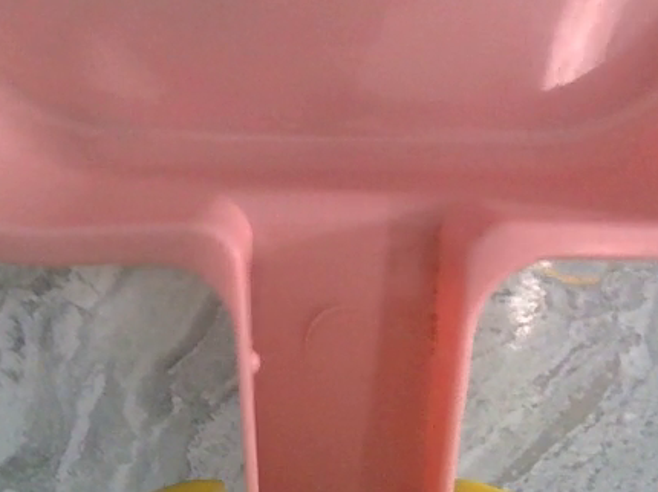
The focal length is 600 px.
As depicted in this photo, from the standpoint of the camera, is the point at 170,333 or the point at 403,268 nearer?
the point at 403,268

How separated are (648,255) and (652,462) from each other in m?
0.080

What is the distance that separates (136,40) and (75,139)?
1.6 centimetres

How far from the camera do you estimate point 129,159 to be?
8.4cm

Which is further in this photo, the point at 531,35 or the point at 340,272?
the point at 531,35

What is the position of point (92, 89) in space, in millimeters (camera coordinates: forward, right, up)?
(85, -33, 22)

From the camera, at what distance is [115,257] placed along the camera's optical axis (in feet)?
0.197

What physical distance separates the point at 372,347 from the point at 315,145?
1.34 inches

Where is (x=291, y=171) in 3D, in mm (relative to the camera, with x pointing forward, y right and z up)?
(86, -5, 10)

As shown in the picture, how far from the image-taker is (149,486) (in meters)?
0.114

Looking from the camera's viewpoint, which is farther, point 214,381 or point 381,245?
point 214,381

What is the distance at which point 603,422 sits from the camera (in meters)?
0.116

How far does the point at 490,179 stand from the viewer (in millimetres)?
87

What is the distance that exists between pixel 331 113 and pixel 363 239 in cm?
2.9

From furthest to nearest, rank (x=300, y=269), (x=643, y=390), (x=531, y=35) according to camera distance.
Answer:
(x=643, y=390), (x=531, y=35), (x=300, y=269)

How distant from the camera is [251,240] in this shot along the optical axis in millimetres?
65

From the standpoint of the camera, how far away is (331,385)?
2.70 inches

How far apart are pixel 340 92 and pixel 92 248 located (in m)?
0.044

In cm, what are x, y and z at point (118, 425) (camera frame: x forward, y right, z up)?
(10.9, -3.9, -3.3)

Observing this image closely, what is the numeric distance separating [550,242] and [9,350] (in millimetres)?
90

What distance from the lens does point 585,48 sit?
3.56 inches

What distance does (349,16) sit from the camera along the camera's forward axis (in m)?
0.086

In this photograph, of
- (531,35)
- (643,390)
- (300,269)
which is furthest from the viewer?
(643,390)
